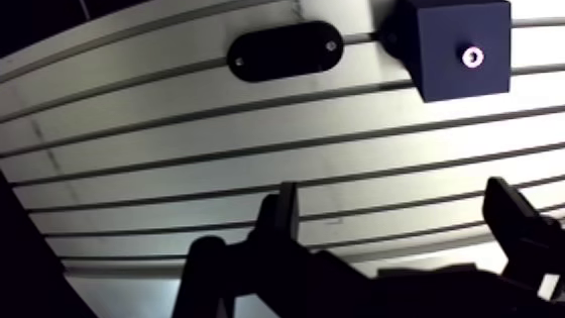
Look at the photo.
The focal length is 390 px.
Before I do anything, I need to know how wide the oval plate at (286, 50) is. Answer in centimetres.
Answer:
I'd estimate 4.5 cm.
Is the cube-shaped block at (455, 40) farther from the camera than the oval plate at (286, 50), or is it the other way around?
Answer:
The oval plate is deeper.
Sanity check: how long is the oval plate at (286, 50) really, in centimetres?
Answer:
It measures roughly 10.5 cm.
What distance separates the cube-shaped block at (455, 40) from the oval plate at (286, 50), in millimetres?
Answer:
roughly 144 mm
